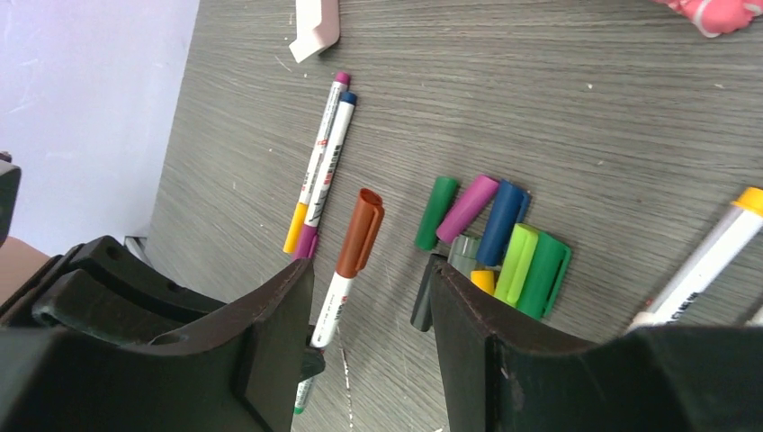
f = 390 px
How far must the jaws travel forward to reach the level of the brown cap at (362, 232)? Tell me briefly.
2.3 cm or so.
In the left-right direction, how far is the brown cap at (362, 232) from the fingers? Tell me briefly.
0.3 cm to the left to line up with the brown cap at (362, 232).
